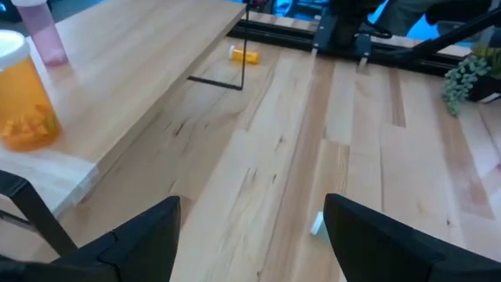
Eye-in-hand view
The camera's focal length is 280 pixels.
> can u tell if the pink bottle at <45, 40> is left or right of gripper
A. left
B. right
A.
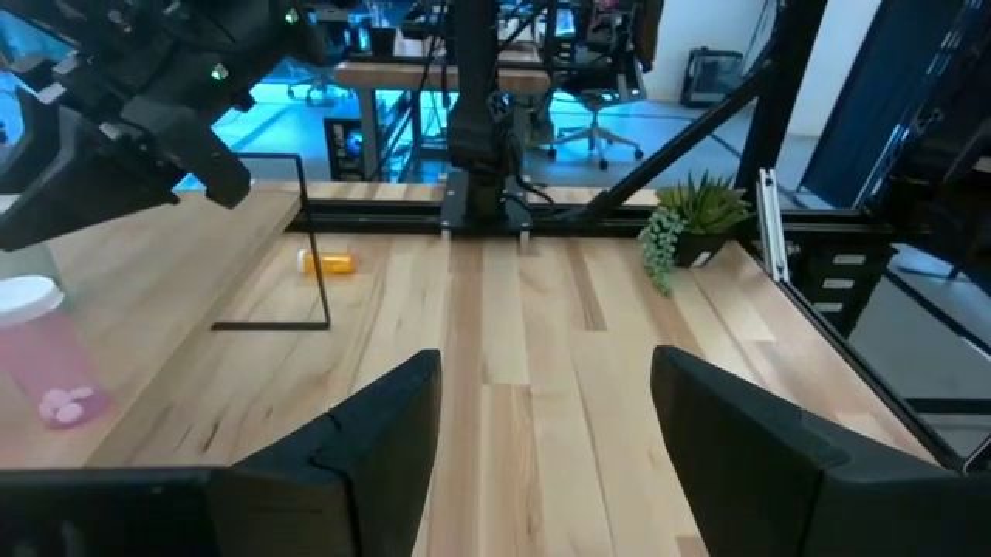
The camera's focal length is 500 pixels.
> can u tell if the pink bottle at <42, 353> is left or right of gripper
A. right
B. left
B.
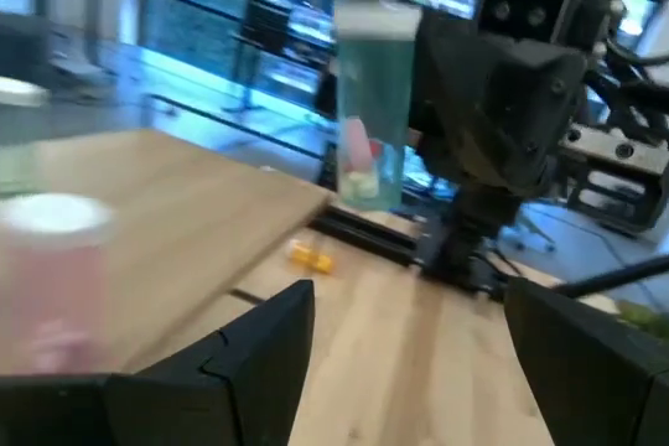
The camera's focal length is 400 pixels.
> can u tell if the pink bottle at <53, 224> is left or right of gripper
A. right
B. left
B.
